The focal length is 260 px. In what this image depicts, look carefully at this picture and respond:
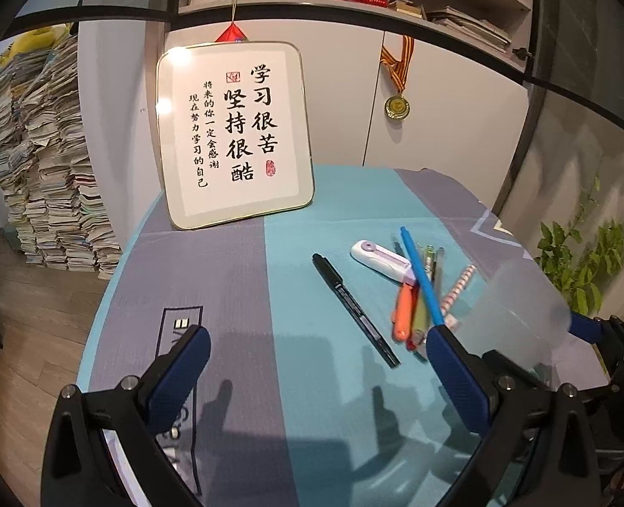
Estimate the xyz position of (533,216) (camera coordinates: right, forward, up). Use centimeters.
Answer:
(78.4, 66.2, 13.2)

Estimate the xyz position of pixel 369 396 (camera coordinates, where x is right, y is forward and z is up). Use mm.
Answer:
(41, 165, -104)

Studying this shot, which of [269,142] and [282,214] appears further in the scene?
[282,214]

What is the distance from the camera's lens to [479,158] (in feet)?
2.11

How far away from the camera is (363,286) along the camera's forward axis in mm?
247

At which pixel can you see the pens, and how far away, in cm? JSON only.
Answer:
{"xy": [421, 307], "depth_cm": 20.9}

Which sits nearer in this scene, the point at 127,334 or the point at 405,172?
the point at 127,334

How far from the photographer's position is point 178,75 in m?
0.23

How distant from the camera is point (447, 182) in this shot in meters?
0.48

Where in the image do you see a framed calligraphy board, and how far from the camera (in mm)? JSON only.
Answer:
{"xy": [235, 133], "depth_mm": 279}

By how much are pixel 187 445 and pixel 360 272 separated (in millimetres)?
221

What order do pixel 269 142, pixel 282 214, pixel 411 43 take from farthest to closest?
1. pixel 411 43
2. pixel 282 214
3. pixel 269 142

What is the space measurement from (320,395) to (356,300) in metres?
0.10

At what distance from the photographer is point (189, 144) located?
0.26 meters

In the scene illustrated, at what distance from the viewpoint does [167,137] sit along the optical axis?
0.810 ft

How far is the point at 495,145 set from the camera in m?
0.61

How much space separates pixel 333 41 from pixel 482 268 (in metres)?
0.55

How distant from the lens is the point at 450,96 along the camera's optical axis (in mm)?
519

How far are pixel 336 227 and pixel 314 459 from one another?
0.823ft
